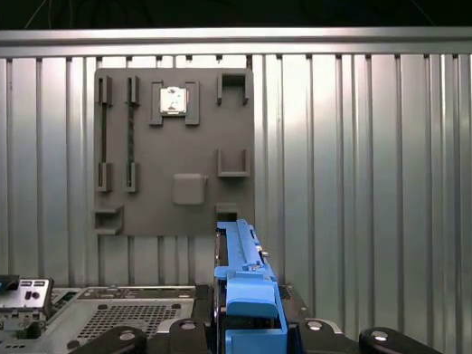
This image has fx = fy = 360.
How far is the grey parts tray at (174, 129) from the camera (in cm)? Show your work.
Actual size ≈ 21.5 cm
Edges: (174, 69), (174, 234)
Size in pixels = 234 − 69 = 165 px
Depth = focal length × actual size ÷ size in pixels = 360 × 21.5 ÷ 165 = 46.9 cm
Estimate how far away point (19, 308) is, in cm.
33.7
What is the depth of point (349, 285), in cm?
47.6
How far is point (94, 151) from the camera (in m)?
0.45
